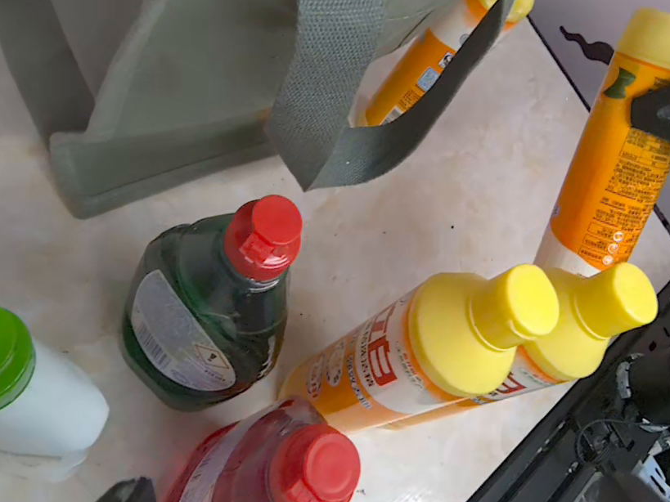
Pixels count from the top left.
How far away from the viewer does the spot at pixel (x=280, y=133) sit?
26.8 cm
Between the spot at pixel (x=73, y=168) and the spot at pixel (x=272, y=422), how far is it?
23.3 cm
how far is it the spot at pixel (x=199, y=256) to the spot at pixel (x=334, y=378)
11.3 cm
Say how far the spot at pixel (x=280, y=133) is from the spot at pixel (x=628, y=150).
20.8 cm
